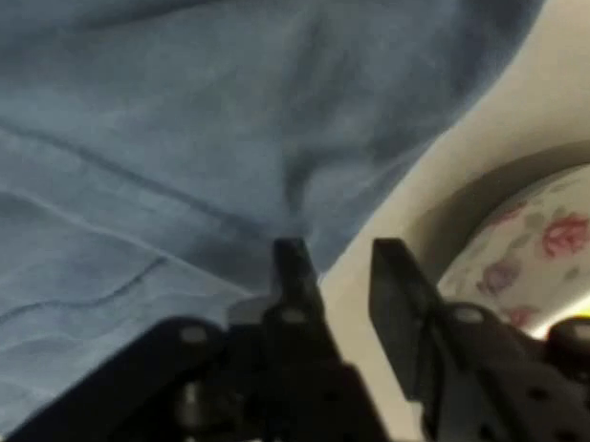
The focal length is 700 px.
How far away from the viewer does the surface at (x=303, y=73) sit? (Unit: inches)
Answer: 7.0 in.
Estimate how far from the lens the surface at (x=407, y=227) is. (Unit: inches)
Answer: 10.5 in.
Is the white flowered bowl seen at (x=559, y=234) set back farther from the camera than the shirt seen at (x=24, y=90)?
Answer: Yes.
